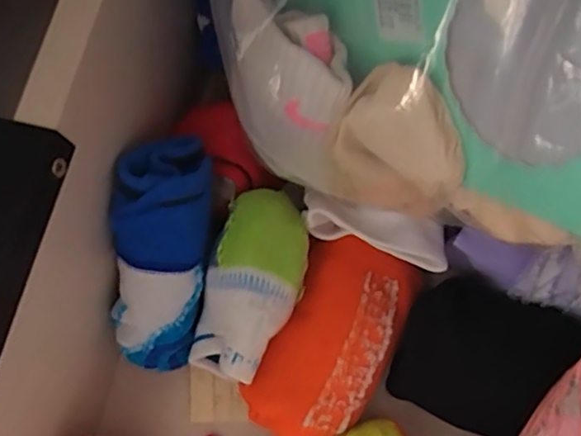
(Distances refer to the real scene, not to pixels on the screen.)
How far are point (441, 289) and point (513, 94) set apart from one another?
0.585ft

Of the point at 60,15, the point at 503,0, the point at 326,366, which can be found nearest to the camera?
the point at 503,0

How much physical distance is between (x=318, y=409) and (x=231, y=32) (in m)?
0.191

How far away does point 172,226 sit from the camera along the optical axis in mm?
288

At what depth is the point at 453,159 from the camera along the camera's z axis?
0.202 m

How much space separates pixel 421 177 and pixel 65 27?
0.499 feet

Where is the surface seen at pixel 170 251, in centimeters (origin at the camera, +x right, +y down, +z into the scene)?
(-6.0, 1.7, 29.4)

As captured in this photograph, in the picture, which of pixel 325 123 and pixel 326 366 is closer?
pixel 325 123

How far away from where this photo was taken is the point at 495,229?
0.703 feet

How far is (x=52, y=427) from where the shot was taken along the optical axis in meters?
0.299

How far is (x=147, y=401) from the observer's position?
0.350 m

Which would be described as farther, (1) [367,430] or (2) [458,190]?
(1) [367,430]

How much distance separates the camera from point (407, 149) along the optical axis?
8.37 inches

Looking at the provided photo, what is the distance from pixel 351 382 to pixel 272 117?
0.488ft

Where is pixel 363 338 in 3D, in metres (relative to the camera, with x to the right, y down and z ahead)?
(0.040, 0.065, 0.314)

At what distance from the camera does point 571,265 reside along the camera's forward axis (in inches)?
10.93

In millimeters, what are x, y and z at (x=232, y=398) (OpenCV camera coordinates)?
(-35, 108, 350)

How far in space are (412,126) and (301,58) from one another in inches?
2.14

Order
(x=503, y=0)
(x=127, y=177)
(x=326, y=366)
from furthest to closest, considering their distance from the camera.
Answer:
(x=326, y=366) → (x=127, y=177) → (x=503, y=0)

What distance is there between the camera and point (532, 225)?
19.2 centimetres

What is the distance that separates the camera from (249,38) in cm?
24.6

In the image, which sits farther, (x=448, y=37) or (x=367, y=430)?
(x=367, y=430)

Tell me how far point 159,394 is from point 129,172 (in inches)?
5.71
